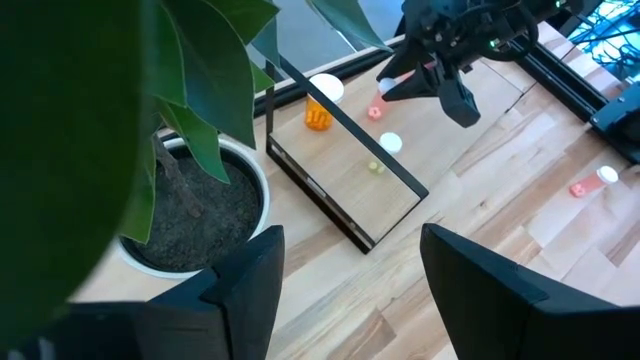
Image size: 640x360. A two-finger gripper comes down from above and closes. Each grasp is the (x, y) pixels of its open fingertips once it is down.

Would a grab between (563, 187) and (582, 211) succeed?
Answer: No

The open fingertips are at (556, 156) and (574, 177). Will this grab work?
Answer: No

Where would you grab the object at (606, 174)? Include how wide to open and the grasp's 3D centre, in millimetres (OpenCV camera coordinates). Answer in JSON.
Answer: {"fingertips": [[581, 171], [602, 195]], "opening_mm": 45, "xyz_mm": [425, 0, 507]}

